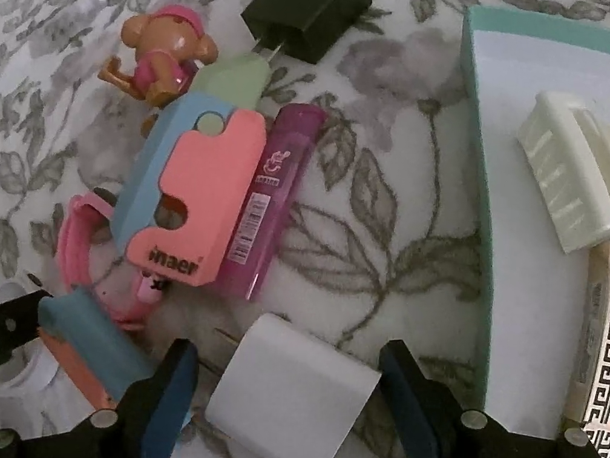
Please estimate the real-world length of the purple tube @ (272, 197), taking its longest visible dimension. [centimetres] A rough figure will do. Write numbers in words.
Eight centimetres
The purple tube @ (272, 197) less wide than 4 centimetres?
Yes
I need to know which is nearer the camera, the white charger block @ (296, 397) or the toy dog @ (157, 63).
The white charger block
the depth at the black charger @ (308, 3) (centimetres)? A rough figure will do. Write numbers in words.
Thirteen centimetres
